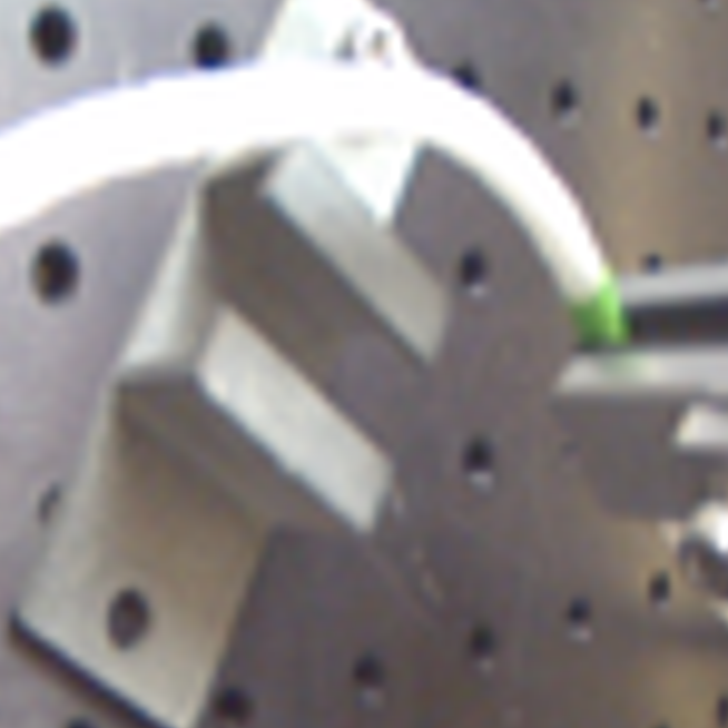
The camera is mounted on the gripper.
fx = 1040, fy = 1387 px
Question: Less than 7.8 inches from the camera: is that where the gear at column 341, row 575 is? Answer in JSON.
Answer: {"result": null}

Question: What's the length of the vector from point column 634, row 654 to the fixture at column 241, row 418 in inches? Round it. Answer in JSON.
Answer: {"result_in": 5}

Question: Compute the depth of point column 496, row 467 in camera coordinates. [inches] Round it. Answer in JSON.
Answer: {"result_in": 7}

